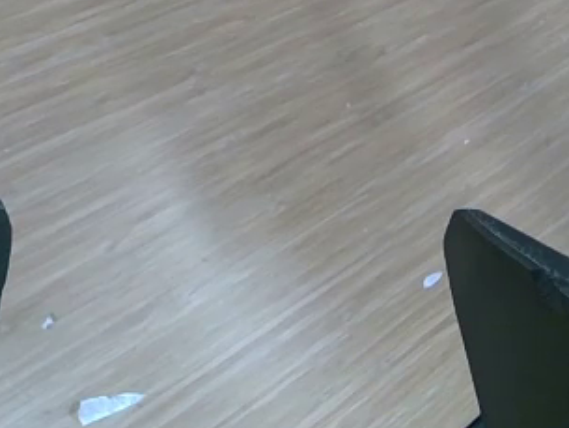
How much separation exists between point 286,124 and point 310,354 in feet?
0.46

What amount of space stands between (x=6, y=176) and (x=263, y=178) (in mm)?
151

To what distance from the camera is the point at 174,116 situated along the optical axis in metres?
0.42

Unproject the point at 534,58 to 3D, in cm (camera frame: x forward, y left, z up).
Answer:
(57.5, -19.6, 12.2)

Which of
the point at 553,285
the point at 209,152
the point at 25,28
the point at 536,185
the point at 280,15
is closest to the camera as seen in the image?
the point at 553,285

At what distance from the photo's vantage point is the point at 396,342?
1.581 feet

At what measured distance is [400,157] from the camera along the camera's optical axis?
499 mm

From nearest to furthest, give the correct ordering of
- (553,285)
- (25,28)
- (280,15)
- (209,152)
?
(553,285) < (25,28) < (209,152) < (280,15)

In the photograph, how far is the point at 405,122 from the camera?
505mm

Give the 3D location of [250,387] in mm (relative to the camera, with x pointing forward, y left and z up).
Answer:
(430, 20, -98)

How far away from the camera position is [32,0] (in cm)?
38.7

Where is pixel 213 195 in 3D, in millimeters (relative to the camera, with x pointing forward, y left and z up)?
(430, 42, 12)

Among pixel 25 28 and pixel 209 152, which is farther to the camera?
pixel 209 152

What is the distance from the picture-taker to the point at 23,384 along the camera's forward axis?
14.56 inches

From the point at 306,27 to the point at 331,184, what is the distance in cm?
10.4

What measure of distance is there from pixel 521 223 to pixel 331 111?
175 mm

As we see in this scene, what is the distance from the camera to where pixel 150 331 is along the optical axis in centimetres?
40.4

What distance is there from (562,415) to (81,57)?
349 millimetres

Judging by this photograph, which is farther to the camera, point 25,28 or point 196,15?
point 196,15

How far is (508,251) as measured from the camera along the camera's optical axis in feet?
0.40

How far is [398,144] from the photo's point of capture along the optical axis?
50.0cm

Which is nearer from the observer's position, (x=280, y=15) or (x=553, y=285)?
(x=553, y=285)
